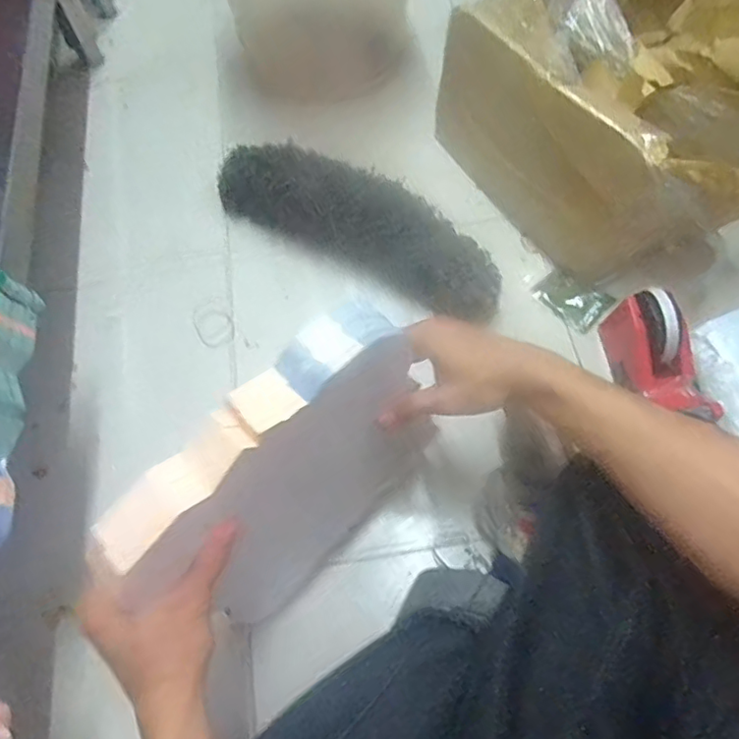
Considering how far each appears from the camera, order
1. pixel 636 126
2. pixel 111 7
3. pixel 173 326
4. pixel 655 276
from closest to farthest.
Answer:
pixel 636 126 < pixel 655 276 < pixel 173 326 < pixel 111 7

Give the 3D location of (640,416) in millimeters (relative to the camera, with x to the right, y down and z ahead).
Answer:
(172, 30, 368)

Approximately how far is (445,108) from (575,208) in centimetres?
23.7

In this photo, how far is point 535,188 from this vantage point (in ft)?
2.237

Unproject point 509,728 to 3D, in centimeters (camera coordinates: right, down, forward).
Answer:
(10.4, 26.7, 42.9)

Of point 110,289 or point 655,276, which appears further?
point 110,289

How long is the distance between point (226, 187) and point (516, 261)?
0.389m

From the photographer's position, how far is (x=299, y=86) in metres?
0.860

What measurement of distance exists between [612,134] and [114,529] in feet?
1.840

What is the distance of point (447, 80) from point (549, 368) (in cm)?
49.5

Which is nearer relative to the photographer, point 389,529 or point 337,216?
point 389,529

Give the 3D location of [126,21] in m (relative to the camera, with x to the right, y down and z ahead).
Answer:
(-0.412, -0.590, 0.980)

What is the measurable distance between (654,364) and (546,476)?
178mm

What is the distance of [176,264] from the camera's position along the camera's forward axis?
0.745 meters

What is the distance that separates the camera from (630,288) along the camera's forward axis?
26.16 inches

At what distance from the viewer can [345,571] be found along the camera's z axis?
58.8 cm

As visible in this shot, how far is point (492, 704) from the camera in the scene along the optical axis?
1.437 ft

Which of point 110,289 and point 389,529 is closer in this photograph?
point 389,529

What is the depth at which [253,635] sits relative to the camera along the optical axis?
1.768ft

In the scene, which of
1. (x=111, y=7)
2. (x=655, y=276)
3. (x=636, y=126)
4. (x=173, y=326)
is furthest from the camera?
(x=111, y=7)

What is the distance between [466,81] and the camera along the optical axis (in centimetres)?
70.4

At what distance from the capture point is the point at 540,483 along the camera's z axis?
50.9 cm

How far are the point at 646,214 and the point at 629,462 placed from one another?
34.3 cm
